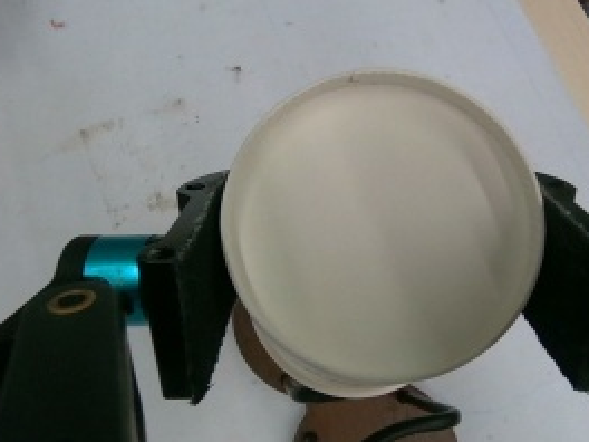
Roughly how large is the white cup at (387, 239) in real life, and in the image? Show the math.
Physical size ≈ 6.0 cm
Edge pixels: (312, 87), (452, 369)
Apparent size = √((452 − 312)² + (369 − 87)²) = 315 px
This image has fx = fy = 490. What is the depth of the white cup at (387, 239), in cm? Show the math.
Depth = focal length × physical size ÷ apparent size = 490 × 6.0 ÷ 315 = 9.3 cm
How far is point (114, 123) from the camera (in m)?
0.34
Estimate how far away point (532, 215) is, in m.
0.09
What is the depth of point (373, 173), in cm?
9.7
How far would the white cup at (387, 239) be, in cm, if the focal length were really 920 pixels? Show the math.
Depth = focal length × physical size ÷ apparent size = 920 × 6.0 ÷ 315 = 17.5 cm
